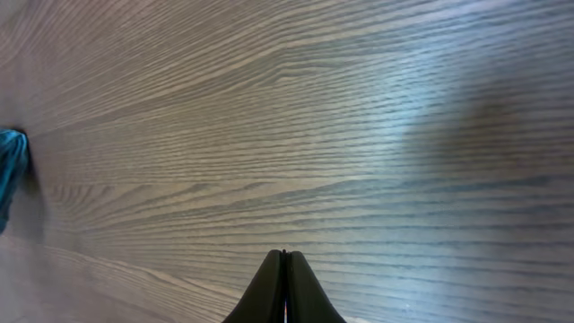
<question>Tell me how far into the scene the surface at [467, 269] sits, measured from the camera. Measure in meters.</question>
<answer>0.186 m</answer>
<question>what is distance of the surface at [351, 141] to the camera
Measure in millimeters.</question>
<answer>205 mm</answer>
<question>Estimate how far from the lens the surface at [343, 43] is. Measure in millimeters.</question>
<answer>191 mm</answer>
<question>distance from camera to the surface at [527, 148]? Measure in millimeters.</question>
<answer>156 mm</answer>
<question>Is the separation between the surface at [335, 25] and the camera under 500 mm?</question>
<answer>yes</answer>
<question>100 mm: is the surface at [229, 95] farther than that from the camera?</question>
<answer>yes</answer>
